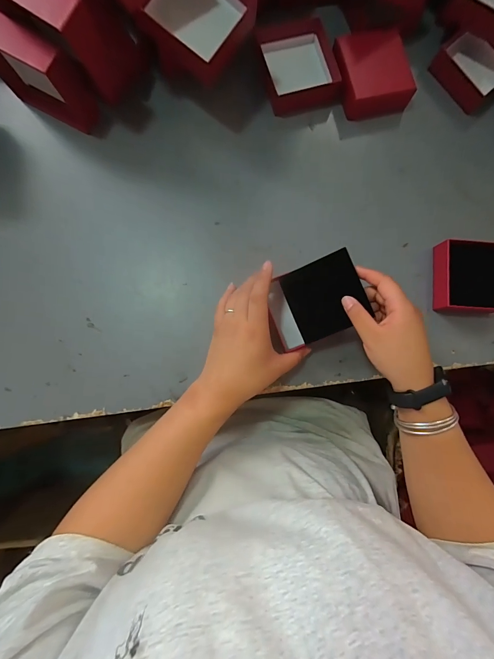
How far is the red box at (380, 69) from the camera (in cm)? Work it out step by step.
Edge pixels: (369, 31), (384, 115)
Real span ≈ 11.2 cm
Apparent span = √((384 - 369)² + (115 - 31)²) = 85 px
Focal length ≈ 320 px
Distance from the camera = focal length · real span / apparent span = 320 · 11.2 / 85 = 42.2 cm
